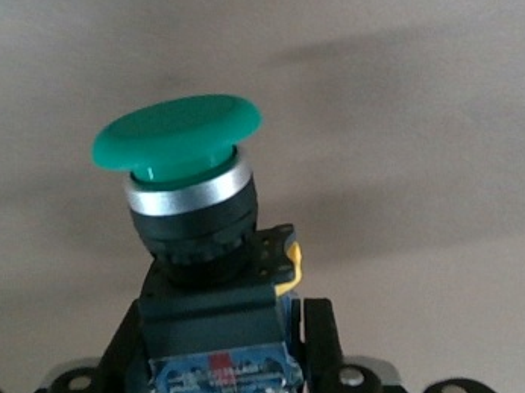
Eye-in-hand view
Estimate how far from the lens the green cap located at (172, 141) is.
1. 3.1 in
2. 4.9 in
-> 2
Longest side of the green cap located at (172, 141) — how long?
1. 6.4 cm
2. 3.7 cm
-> 2
